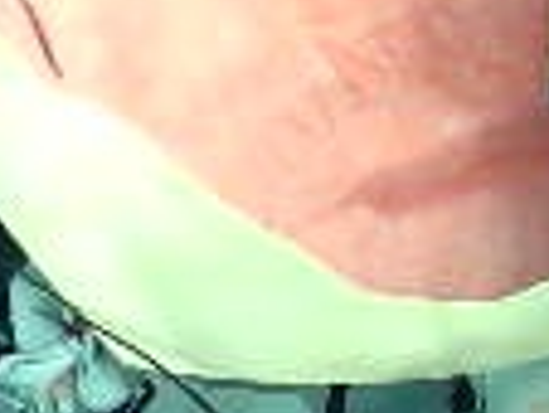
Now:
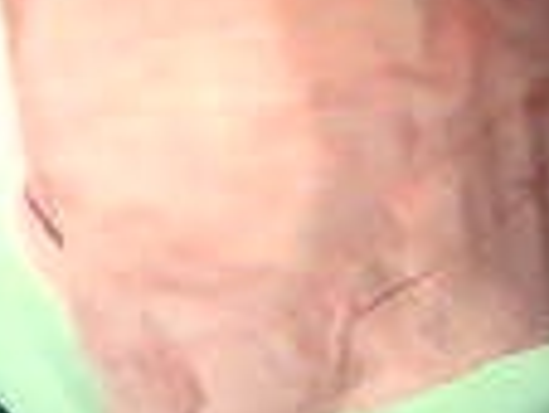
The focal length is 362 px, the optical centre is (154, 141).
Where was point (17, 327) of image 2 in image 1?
[1, 113]
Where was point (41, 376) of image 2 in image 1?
[30, 173]
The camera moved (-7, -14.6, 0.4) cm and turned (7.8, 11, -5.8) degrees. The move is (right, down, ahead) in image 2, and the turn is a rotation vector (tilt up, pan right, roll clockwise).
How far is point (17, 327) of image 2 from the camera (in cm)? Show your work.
In image 1: (1, 113)
Lens distortion: too large to triangulate
Depth ≈ 25.1 cm
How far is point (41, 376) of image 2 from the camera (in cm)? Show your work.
In image 1: (30, 173)
Lens distortion: too large to triangulate
Depth ≈ 26.6 cm
